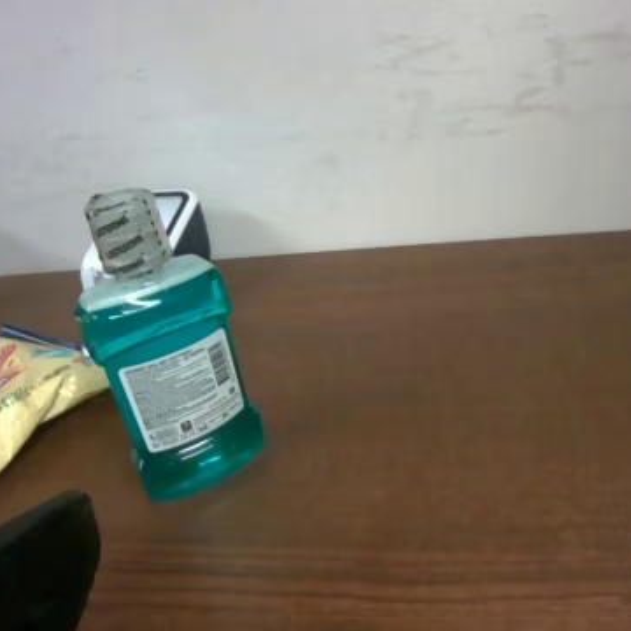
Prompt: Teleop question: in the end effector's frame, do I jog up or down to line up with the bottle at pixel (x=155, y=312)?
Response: down

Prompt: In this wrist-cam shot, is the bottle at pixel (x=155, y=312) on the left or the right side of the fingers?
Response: left

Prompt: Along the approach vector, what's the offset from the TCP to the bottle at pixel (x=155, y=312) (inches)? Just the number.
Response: 7.2

